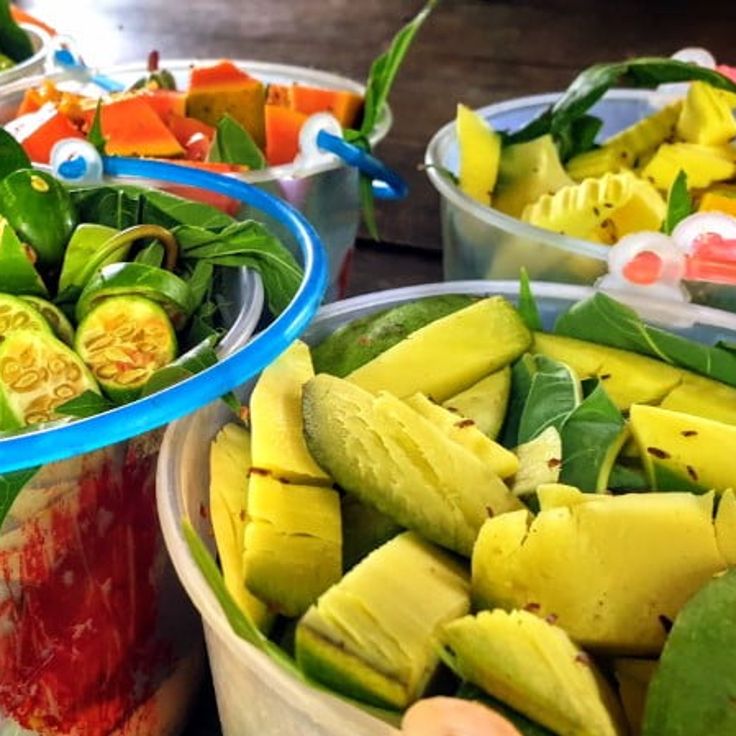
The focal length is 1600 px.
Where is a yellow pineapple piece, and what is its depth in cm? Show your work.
Location: (600, 208)
Edge pixels: (522, 215), (666, 204)
Span in the image = sqrt((666 - 522)**2 + (215 - 204)**2) = 144 px
Physical span ~ 5.4 cm
Depth = focal length * physical span / span in the image = 1600 * 5.4 / 144 = 60.0 cm
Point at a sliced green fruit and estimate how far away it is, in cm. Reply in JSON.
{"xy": [602, 561], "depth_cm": 42.8}
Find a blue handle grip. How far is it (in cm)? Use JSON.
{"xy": [66, 433], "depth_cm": 43.7}
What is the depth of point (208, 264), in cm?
54.0
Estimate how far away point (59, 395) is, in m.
0.48
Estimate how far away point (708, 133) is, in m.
0.65
